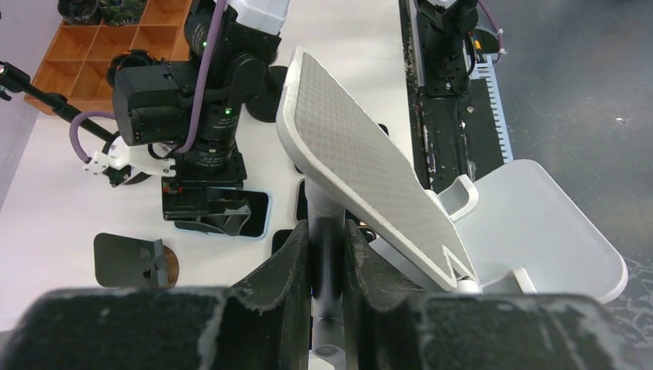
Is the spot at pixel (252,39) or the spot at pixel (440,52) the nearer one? spot at pixel (252,39)
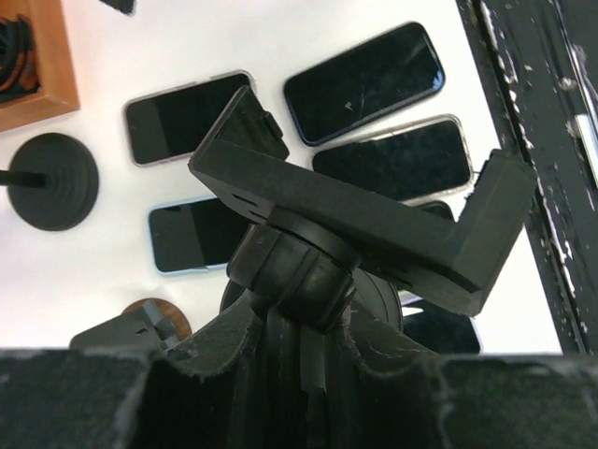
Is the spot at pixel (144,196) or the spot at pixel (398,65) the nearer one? spot at pixel (398,65)
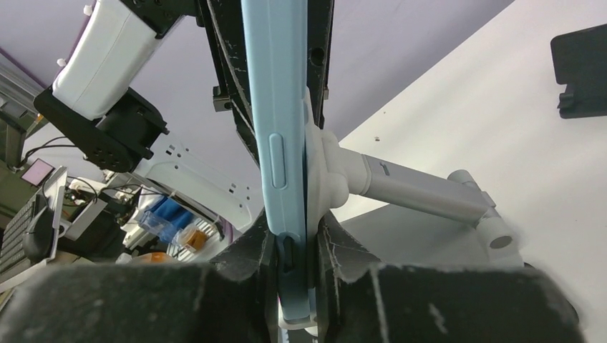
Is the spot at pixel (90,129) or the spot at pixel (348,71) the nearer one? spot at pixel (90,129)
